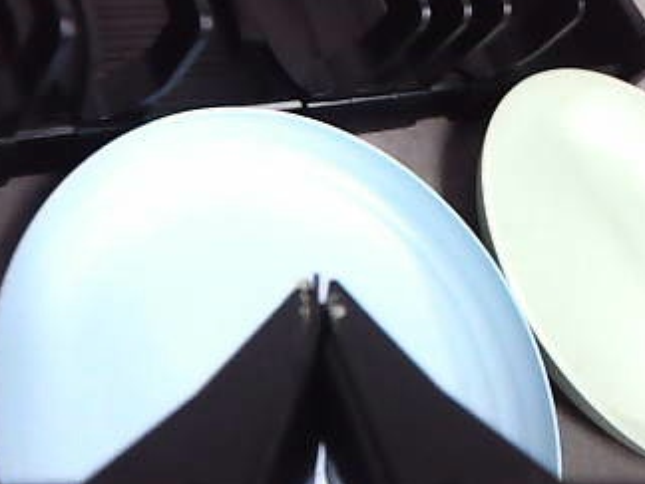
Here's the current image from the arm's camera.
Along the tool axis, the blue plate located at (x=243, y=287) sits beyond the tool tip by 17.1 cm.
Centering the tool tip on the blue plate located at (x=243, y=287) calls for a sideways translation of 2.8 cm to the left.
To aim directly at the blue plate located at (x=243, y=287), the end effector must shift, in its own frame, down.
